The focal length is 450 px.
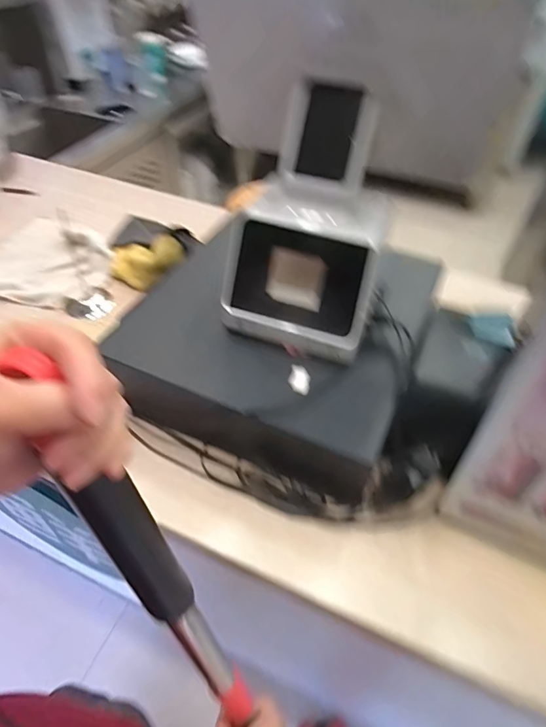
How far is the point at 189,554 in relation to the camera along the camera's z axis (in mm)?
1156

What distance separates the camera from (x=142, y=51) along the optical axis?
1595 millimetres

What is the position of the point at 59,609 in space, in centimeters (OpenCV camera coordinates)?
(-51.7, 59.6, 109.9)

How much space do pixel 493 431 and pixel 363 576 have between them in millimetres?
185

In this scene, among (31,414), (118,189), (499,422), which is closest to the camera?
(31,414)

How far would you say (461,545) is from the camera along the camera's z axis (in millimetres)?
468

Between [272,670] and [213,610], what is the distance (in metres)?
0.191

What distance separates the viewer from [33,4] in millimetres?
1298

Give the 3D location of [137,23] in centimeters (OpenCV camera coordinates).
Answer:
(-50.2, -126.5, 168.7)

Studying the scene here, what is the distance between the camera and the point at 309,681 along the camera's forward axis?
39.73 inches

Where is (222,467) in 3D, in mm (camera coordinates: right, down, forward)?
(-58, 118, 519)

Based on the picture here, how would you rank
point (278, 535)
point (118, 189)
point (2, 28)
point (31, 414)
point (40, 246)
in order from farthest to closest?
1. point (2, 28)
2. point (118, 189)
3. point (40, 246)
4. point (278, 535)
5. point (31, 414)

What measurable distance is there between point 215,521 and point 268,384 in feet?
0.497

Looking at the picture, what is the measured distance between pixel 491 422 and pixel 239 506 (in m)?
0.261

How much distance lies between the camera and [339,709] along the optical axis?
3.215ft

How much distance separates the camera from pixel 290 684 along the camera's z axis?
1.020 m

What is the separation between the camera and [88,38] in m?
1.476

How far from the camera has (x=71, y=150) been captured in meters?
1.290

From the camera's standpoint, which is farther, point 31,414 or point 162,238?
point 162,238

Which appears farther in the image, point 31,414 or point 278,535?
point 278,535

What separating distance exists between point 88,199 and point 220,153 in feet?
5.127

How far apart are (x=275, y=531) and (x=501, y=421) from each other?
0.788 ft

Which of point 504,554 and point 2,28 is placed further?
point 2,28
